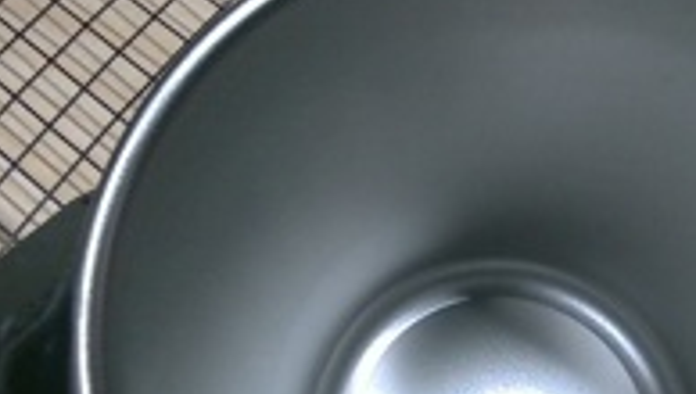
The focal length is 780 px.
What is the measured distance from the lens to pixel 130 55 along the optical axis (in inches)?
8.71

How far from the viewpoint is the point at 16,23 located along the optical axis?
0.229 meters

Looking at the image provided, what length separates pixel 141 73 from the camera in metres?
0.220

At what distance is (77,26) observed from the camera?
22.6 centimetres

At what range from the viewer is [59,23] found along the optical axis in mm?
227

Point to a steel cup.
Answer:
(568, 263)

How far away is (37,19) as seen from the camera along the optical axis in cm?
22.6
